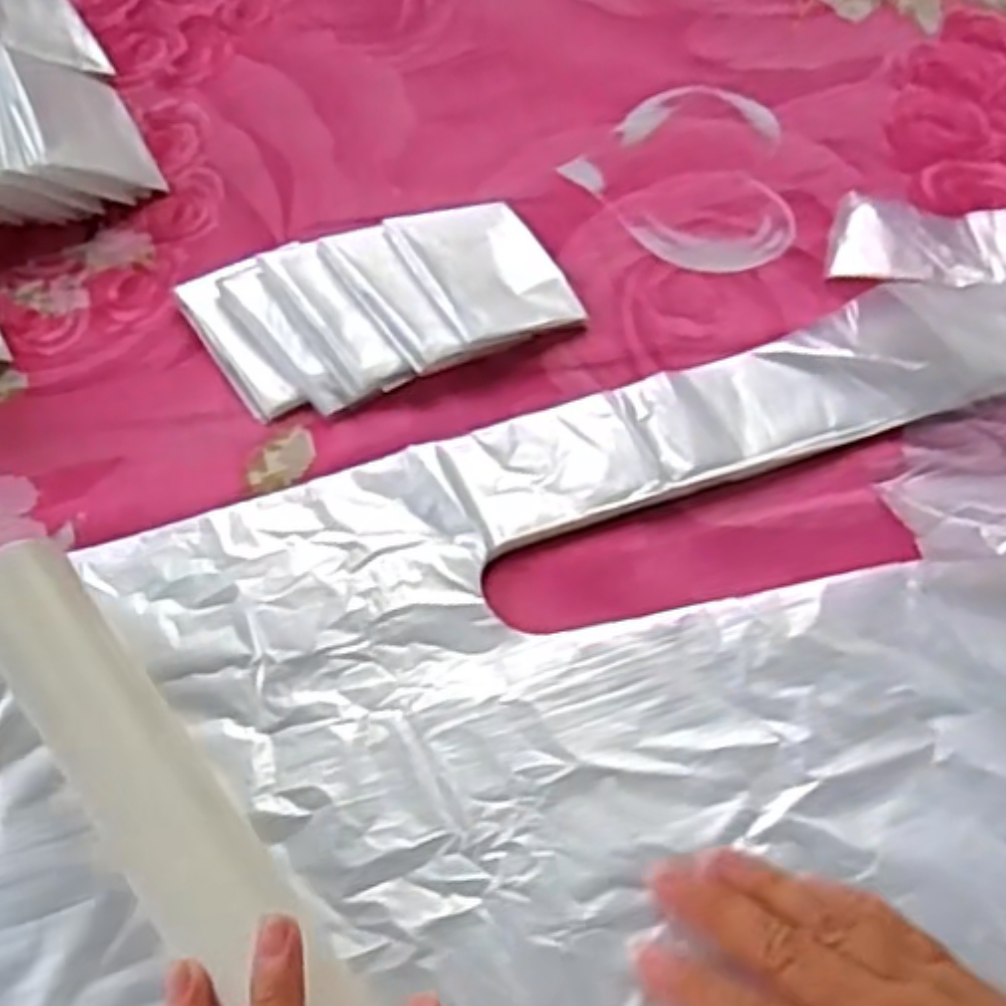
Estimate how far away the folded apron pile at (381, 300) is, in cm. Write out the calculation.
Edges: (217, 367), (543, 246)
Actual span ~ 15.6 cm
Span in pixels = sqrt((543 - 217)**2 + (367 - 246)**2) = 348 px
Focal length ~ 1130 px
Distance from the camera = focal length * actual span / span in pixels = 1130 * 15.6 / 348 = 50.7 cm
